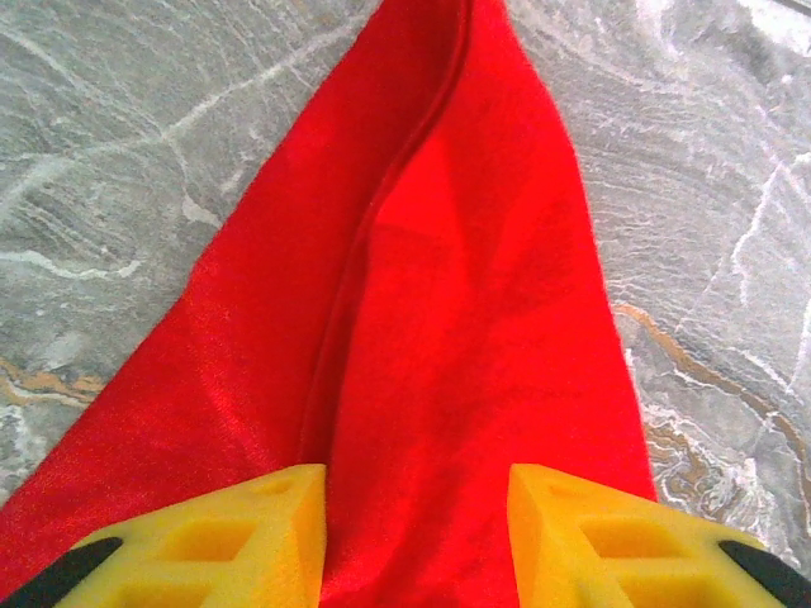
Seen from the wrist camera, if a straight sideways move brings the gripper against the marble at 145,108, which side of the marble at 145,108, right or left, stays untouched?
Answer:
left
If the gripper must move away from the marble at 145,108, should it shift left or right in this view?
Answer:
right
